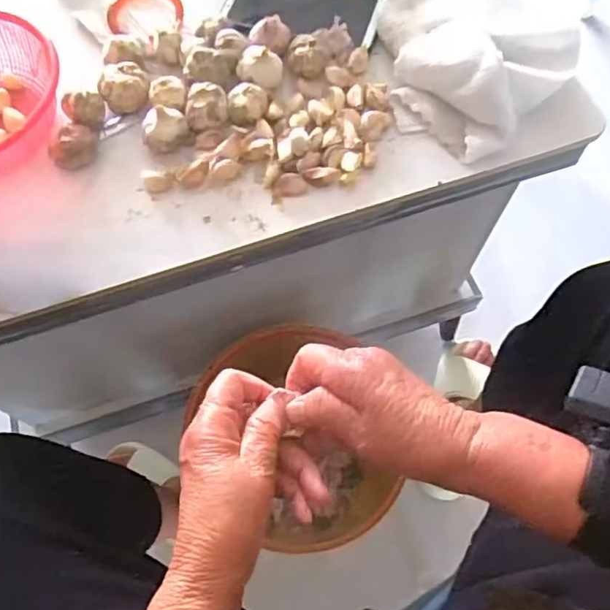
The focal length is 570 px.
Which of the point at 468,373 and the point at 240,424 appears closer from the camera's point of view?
the point at 240,424

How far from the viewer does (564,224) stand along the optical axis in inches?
44.99

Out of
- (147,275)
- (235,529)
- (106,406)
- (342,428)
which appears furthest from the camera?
(106,406)

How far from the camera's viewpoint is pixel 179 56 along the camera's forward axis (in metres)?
0.529

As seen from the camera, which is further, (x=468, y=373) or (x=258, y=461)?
(x=468, y=373)

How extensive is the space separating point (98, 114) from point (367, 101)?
237 millimetres

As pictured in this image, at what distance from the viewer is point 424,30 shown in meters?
0.518

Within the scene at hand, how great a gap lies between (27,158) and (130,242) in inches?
5.05

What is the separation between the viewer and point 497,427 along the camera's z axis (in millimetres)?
315

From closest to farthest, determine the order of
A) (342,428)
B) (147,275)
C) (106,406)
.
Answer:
(342,428) < (147,275) < (106,406)

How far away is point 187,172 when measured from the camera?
0.487m

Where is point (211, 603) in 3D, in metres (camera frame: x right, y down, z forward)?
(-0.046, 0.148, 0.275)

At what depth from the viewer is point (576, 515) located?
28.7 centimetres

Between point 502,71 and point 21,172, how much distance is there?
414mm

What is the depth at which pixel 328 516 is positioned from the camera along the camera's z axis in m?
0.825

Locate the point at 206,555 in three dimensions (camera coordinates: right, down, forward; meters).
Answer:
(-0.050, 0.127, 0.283)

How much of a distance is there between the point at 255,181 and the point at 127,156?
0.119 meters

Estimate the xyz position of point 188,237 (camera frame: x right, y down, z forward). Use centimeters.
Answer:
(-9.9, -5.7, 47.8)

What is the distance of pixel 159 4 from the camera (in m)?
0.562

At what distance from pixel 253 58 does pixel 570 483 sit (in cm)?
41.2

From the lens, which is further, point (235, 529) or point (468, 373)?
point (468, 373)

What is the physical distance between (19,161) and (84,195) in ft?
0.221

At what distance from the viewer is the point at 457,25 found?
1.666ft
